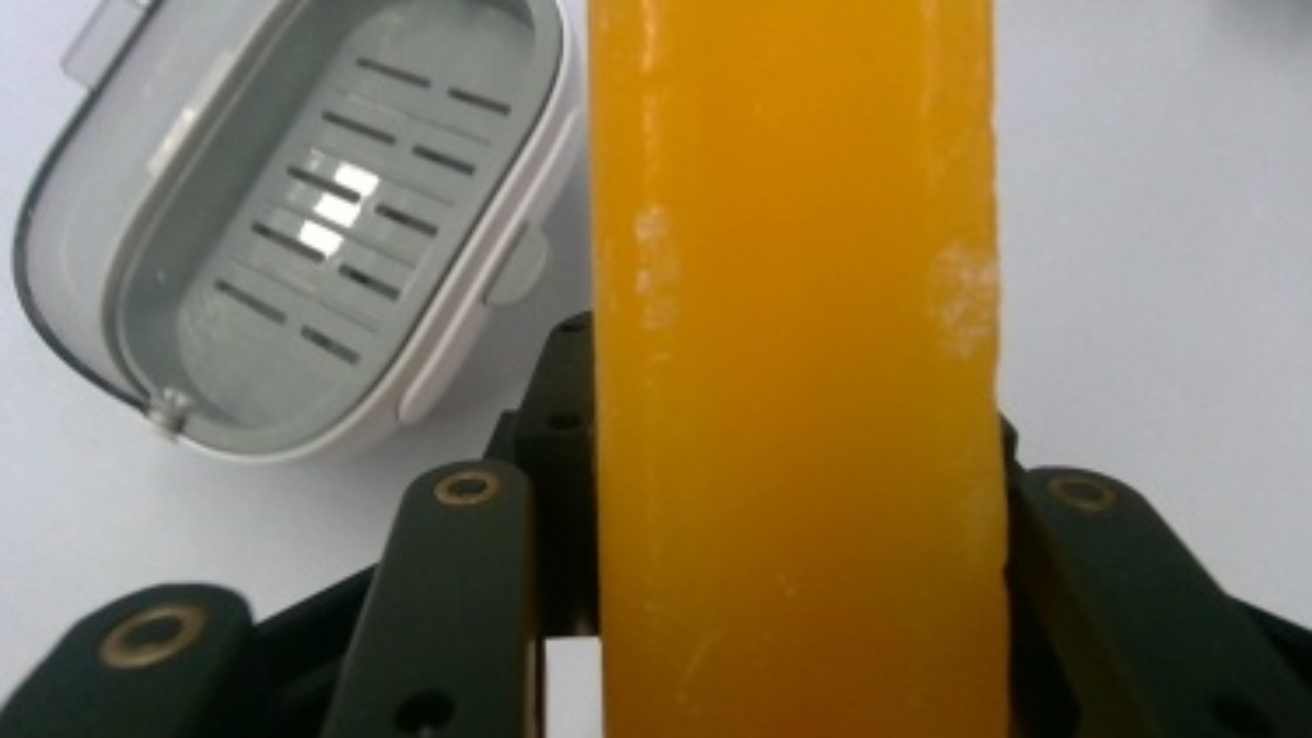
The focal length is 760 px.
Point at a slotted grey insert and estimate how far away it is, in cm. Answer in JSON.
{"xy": [302, 232], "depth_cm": 18.0}
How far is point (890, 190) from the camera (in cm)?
6.9
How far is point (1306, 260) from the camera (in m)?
0.211
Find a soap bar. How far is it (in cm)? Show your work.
Position in the image: (799, 445)
Endpoints: (599, 394), (990, 386)
Size in the image = √((990 − 599)² + (394 − 386)²) = 391 px
True size ≈ 3.7 cm
Distance = focal length × true size / size in the image = 760 × 3.7 / 391 = 7.2 cm
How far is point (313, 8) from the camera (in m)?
0.181
